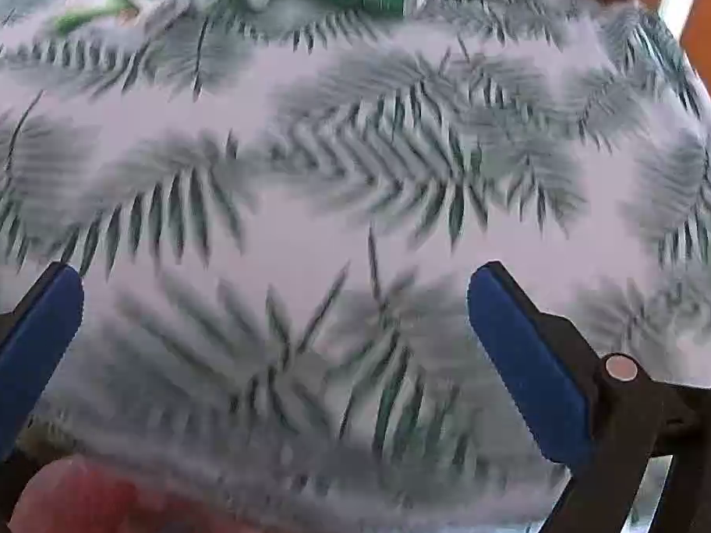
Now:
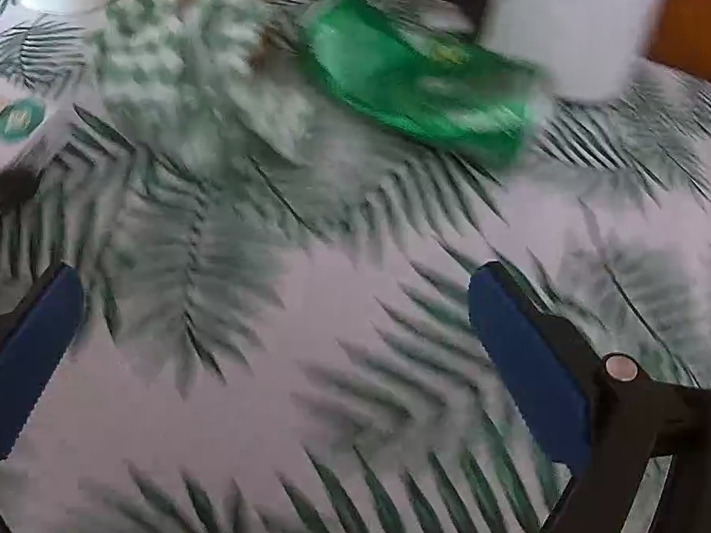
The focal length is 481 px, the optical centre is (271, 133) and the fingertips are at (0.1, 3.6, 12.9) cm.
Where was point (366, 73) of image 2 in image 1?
out of view
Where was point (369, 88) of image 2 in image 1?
out of view
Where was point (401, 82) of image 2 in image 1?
out of view
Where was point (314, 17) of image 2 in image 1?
out of view
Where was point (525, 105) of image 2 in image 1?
out of view
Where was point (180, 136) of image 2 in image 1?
out of view
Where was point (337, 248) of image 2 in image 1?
[286, 46]
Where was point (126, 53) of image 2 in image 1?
out of view
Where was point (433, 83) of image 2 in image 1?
out of view
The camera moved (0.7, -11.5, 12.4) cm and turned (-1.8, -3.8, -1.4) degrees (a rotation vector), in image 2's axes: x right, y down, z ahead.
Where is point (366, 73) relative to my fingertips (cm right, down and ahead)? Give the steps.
In image 1: out of view, so can't triangulate
Estimated depth ≈ 24.6 cm
Right of the camera = (x - centre x) · depth / focal length = (366 - 271) · 24.6 / 481 = 4.9 cm
Down from the camera = (y - centre y) · depth / focal length = (73 - 133) · 24.6 / 481 = -3.1 cm
From the fingertips = (right, down, depth) - fingertips = (4.9, -3.1, 24.6) - (0.1, 3.6, 12.9) = (4.8, -6.7, 11.7) cm
Would closing now pinch that exact spot? no
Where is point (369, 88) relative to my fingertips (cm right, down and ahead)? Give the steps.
In image 1: out of view, so can't triangulate
Estimated depth ≈ 24.0 cm
Right of the camera = (x - centre x) · depth / focal length = (369 - 271) · 24.0 / 481 = 4.9 cm
Down from the camera = (y - centre y) · depth / focal length = (88 - 133) · 24.0 / 481 = -2.2 cm
From the fingertips = (right, down, depth) - fingertips = (4.9, -2.2, 24.0) - (0.1, 3.6, 12.9) = (4.8, -5.8, 11.1) cm
Would closing now pinch that exact spot? no
